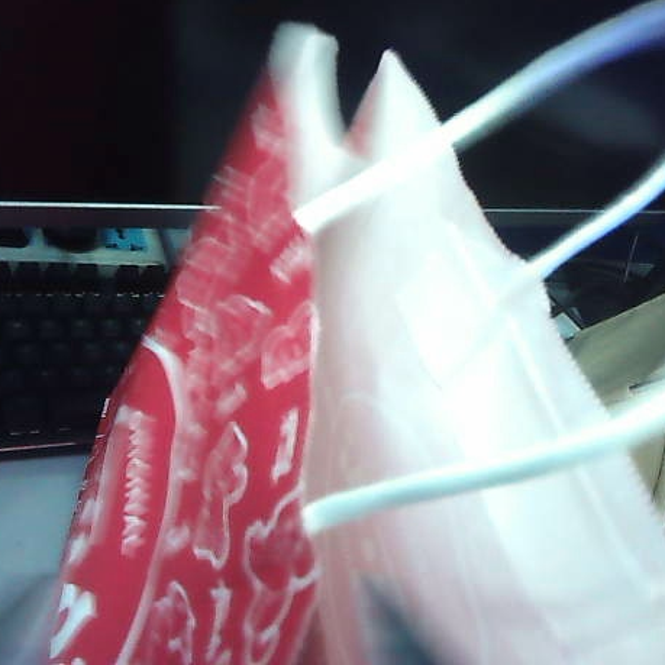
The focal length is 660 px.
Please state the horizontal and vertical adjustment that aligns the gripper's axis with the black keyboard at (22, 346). The gripper should go 0.148 m to the left and 0.137 m down.
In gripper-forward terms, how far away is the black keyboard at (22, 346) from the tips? About 0.288 m, forward only.
